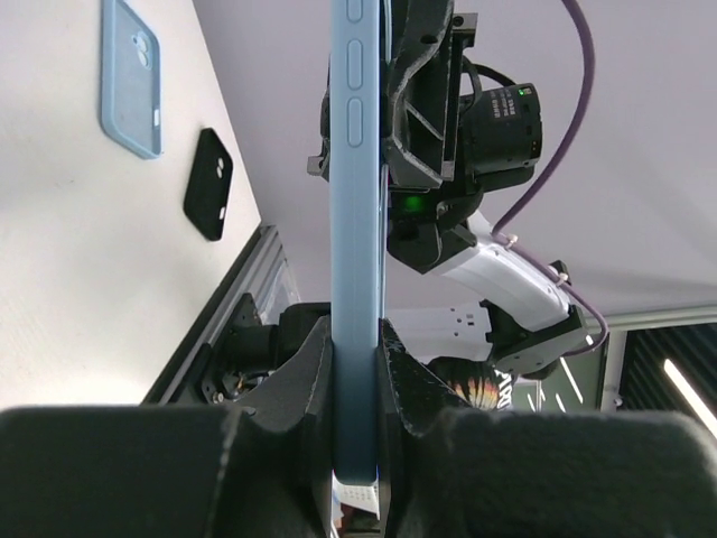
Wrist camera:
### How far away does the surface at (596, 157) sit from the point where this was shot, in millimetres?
~703 millimetres

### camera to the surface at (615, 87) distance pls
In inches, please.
~25 inches

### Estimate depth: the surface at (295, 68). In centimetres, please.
~69 centimetres

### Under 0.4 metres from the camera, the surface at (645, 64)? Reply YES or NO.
NO

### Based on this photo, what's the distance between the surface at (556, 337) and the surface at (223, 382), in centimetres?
~39 centimetres

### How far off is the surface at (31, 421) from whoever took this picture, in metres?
~0.03 metres

